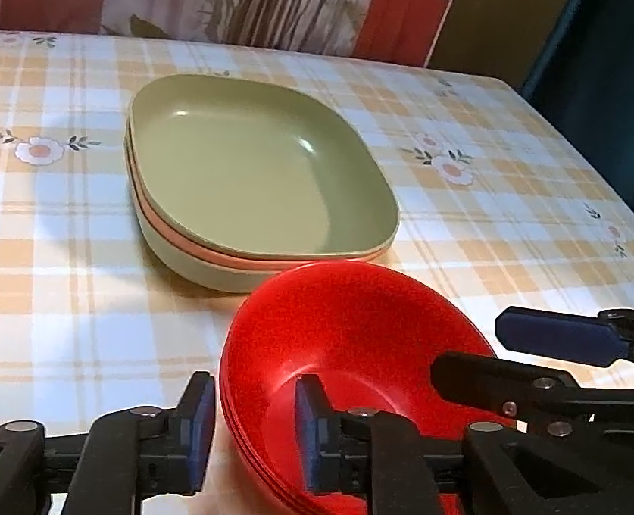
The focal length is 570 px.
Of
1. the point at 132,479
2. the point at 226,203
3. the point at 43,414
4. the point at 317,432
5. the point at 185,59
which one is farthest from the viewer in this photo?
the point at 185,59

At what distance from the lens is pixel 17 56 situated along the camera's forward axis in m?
0.38

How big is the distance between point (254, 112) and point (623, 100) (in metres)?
0.47

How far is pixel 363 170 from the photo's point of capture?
0.34 metres

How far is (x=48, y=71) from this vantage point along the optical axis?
1.218 feet

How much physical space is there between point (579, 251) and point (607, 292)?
4.4 centimetres

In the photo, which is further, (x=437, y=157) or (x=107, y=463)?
(x=437, y=157)

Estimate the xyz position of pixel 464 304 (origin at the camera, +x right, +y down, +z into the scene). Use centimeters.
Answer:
(9.0, 2.9, 33.3)

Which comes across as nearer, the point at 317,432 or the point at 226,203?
the point at 317,432

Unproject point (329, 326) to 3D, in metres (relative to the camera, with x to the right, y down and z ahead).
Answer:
(0.006, 0.029, 0.238)

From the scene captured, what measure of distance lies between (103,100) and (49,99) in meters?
0.04

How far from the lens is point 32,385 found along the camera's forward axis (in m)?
0.21

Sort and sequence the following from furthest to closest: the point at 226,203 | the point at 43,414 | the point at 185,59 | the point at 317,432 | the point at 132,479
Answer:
the point at 185,59
the point at 226,203
the point at 43,414
the point at 317,432
the point at 132,479

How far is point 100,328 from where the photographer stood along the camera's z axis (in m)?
0.24

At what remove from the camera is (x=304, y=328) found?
0.23m

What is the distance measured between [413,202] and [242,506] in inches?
9.87

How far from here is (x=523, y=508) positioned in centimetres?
6.8

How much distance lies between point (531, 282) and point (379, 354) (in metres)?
0.18

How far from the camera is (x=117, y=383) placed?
0.22 meters

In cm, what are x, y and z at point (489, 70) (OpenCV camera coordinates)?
(25.4, -26.5, 75.3)

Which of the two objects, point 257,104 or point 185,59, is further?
point 185,59

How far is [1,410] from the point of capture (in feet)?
0.64

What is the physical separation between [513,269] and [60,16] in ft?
1.60
